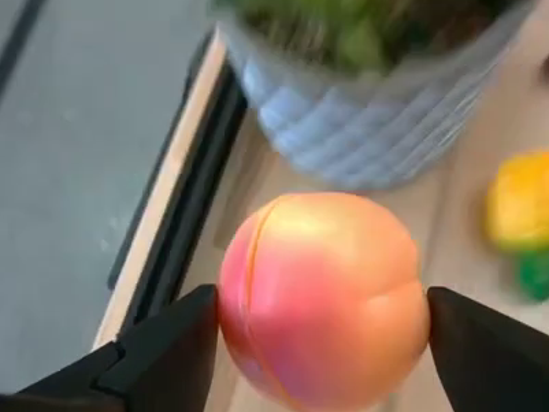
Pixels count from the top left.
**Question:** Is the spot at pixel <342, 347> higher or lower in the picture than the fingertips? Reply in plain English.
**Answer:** In the picture, the spot at pixel <342, 347> appears lower than the fingertips.

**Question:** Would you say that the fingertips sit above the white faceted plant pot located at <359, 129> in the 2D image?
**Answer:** No.

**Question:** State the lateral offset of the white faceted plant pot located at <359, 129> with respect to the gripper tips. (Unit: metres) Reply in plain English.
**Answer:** The lateral move that lines the hand up with the white faceted plant pot located at <359, 129> is 0.021 m right.

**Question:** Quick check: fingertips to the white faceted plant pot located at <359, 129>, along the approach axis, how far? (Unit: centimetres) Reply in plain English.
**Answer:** The forward distance from the fingertips along the tool axis to the white faceted plant pot located at <359, 129> is 8.7 cm.

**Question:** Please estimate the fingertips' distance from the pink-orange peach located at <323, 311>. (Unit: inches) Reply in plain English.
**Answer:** The straight-line distance between the gripper tips and the pink-orange peach located at <323, 311> is 0.7 in.

